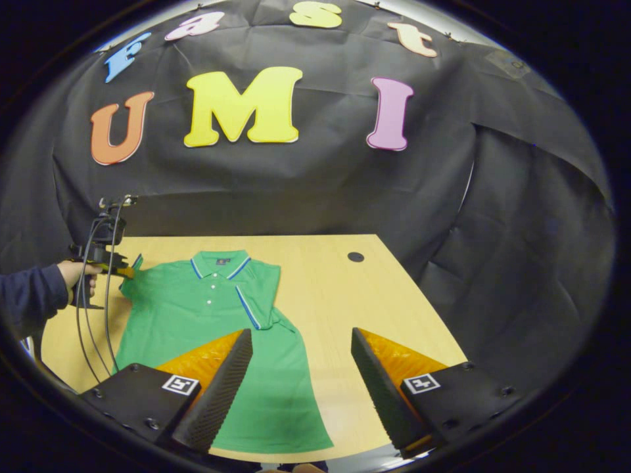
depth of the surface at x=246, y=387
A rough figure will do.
Maybe 25 centimeters.
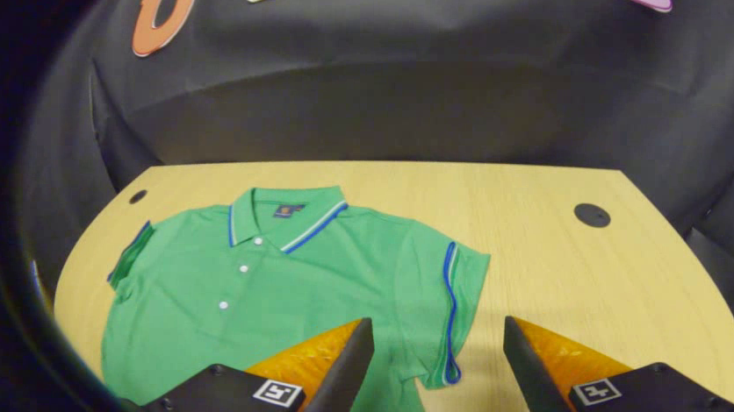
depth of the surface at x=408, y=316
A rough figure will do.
Maybe 22 centimeters.
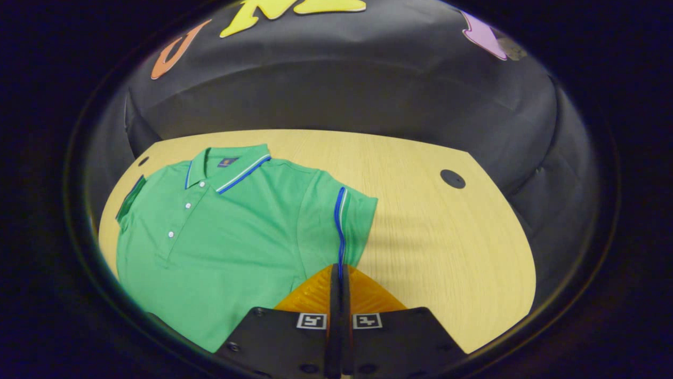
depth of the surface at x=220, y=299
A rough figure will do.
Maybe 9 centimeters.
